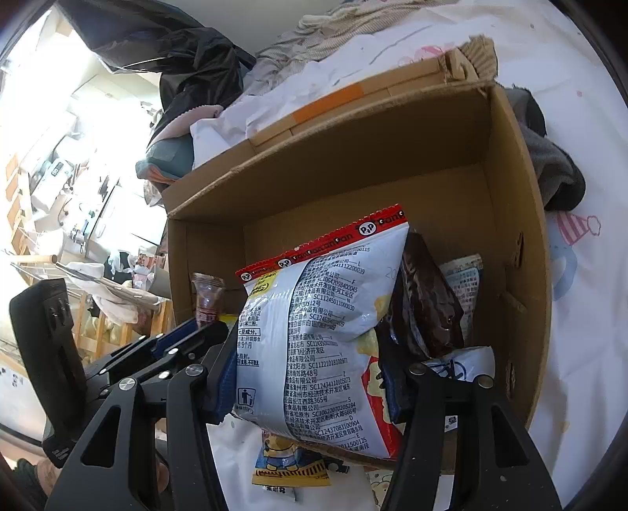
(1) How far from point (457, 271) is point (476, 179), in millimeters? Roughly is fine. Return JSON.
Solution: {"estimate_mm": 78}
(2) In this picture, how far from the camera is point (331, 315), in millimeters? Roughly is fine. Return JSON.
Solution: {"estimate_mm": 86}
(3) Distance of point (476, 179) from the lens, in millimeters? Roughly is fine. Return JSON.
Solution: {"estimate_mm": 141}
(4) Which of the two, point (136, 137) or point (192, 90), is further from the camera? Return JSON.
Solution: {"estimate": "point (136, 137)"}
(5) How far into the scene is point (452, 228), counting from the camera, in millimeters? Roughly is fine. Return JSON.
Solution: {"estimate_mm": 157}
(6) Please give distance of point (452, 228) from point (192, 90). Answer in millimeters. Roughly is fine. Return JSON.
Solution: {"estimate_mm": 768}
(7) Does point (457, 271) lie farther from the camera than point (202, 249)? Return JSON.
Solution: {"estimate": false}
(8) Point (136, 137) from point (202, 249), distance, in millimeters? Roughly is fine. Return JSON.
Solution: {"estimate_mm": 3124}
